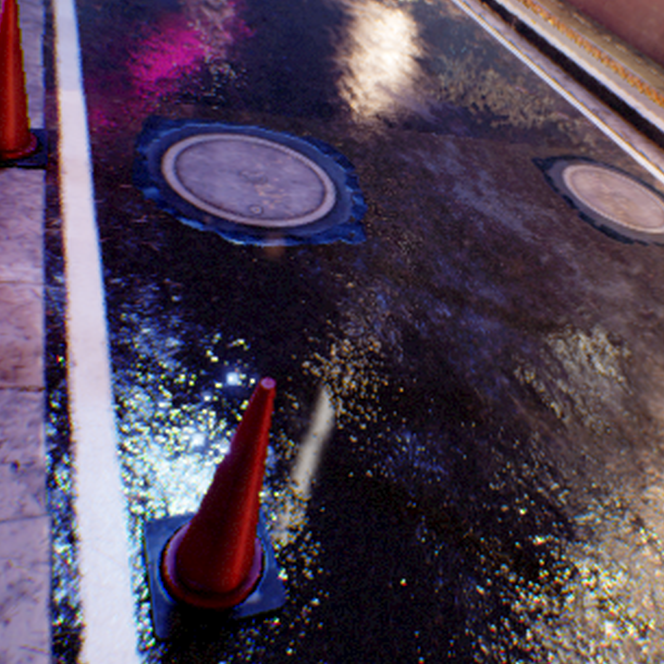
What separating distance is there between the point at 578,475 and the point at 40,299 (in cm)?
247

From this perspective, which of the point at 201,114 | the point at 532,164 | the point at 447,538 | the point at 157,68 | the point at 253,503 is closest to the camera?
the point at 253,503

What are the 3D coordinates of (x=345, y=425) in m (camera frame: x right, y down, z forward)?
(0.08, 0.37, 3.11)

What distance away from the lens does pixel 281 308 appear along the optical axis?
140 inches

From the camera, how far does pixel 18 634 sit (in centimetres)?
229

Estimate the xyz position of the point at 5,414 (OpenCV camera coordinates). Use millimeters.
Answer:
(-1115, 254, 2781)

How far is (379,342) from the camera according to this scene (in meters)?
3.54

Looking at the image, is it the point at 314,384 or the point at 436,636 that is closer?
the point at 436,636

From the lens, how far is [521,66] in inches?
310

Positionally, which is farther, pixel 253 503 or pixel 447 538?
pixel 447 538

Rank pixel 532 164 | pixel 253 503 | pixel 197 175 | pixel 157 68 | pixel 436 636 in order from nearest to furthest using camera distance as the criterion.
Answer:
pixel 253 503
pixel 436 636
pixel 197 175
pixel 157 68
pixel 532 164

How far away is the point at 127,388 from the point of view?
3.00 metres

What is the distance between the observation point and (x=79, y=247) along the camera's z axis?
354 cm

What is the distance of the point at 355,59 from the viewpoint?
645 centimetres

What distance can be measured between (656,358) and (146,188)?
312 centimetres

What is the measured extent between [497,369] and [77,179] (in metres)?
2.45

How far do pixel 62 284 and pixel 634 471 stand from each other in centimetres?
276

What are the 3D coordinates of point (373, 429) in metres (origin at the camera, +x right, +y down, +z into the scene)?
(0.20, 0.40, 3.12)

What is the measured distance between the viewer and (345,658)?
7.95 feet

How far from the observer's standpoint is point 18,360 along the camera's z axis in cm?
297

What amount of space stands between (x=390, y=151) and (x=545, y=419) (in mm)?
2584

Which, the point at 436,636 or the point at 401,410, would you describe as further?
the point at 401,410

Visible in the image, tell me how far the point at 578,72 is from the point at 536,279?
16.2ft
